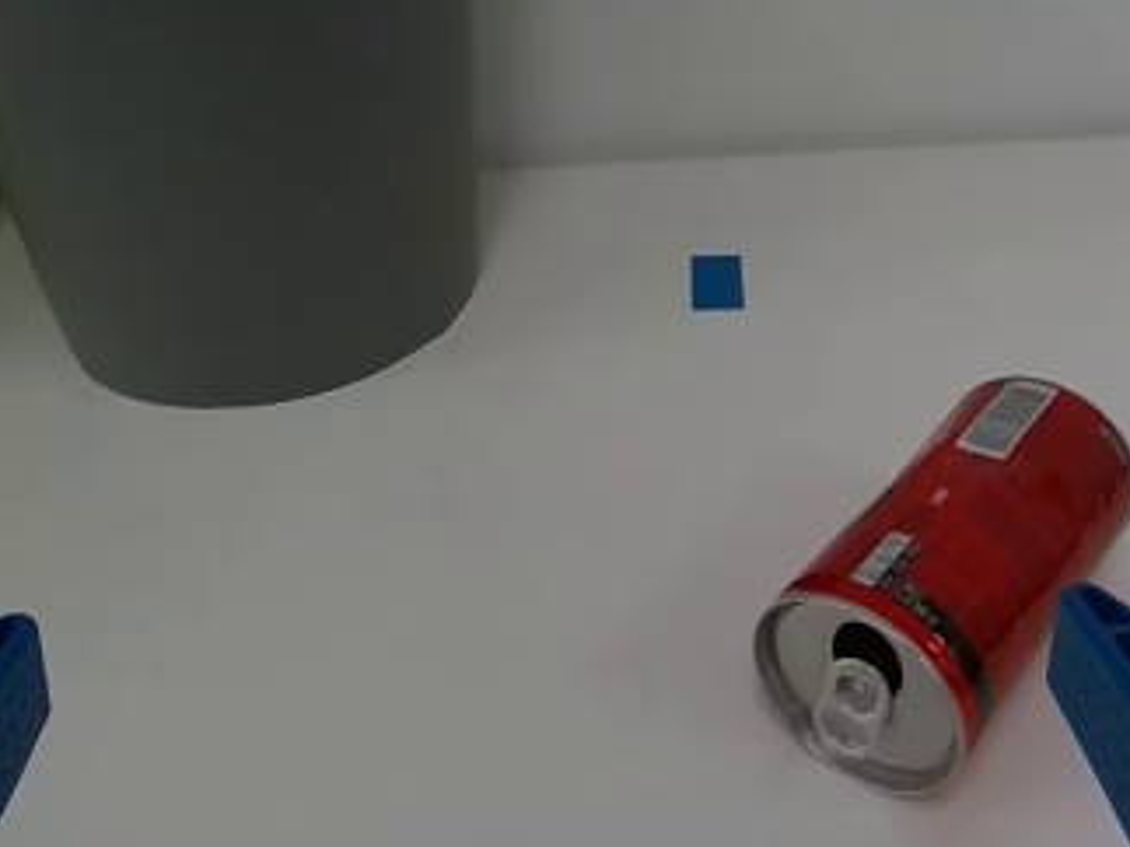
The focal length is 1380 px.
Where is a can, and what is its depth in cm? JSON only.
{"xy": [904, 642], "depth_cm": 28.9}
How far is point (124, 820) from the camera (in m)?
0.323
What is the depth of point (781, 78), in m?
0.587
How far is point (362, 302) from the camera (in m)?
0.462
